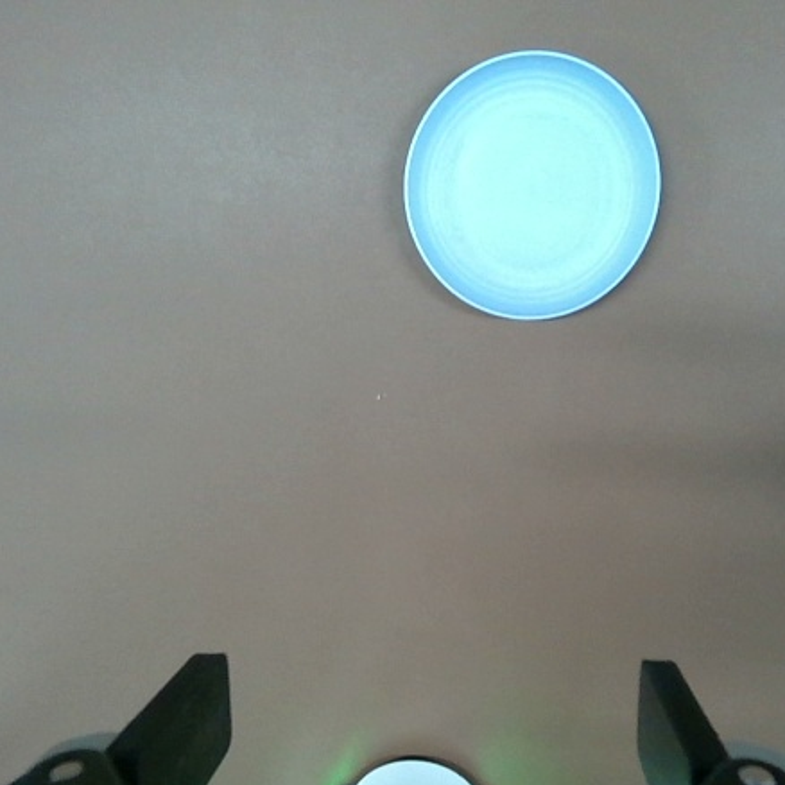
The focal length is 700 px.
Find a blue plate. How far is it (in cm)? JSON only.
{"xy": [534, 162], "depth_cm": 54.8}
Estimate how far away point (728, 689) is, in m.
0.692
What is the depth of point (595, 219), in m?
0.558
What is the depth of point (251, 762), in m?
0.736
